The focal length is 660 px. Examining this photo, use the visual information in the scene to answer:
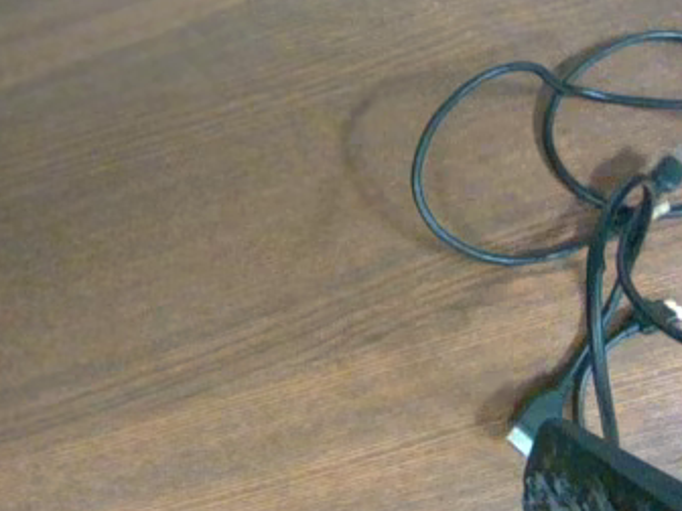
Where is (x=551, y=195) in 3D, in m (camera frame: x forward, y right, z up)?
(0.444, 0.130, 0.039)

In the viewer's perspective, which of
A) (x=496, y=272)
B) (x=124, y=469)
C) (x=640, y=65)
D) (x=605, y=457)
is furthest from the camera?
(x=640, y=65)

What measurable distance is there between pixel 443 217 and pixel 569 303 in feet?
0.29

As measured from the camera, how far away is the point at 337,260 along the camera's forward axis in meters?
0.43

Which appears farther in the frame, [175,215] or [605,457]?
[175,215]

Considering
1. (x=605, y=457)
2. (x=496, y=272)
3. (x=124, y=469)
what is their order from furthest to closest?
(x=496, y=272) > (x=124, y=469) > (x=605, y=457)

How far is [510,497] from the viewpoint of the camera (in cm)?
39.0

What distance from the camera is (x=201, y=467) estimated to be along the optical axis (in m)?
0.39

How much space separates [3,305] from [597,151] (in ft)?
1.34

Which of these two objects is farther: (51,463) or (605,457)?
(51,463)

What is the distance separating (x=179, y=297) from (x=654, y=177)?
1.007 feet

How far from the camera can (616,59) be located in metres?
0.47

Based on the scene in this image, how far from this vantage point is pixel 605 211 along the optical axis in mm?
431

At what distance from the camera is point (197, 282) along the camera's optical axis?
16.91 inches

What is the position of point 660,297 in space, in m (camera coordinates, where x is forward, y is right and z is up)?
(0.423, 0.183, -0.023)

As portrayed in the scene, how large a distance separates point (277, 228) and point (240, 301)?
0.06 m

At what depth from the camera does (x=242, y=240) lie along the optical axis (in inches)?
17.25

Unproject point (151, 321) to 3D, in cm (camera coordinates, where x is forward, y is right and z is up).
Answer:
(42.2, -12.5, -4.4)

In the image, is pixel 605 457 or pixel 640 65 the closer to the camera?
pixel 605 457

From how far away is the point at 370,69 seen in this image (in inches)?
18.76

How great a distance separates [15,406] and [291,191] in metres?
0.23

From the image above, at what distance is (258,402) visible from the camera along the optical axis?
40.6 centimetres

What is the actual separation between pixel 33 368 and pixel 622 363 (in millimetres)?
360
